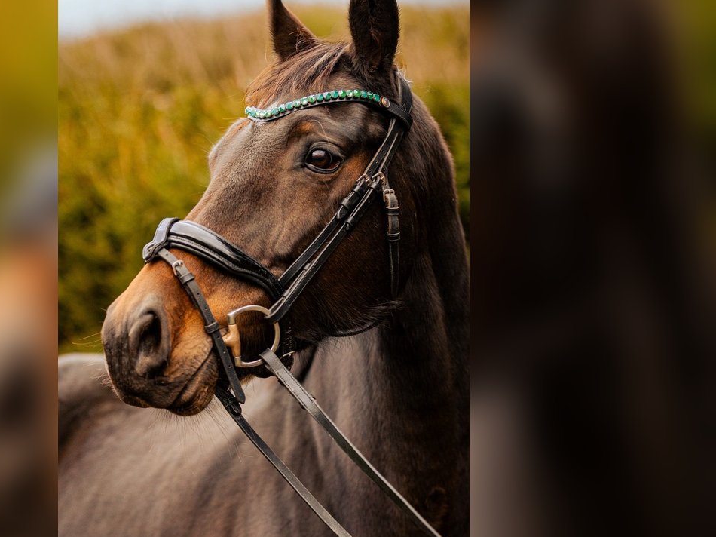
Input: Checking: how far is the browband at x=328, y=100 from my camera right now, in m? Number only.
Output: 1.4
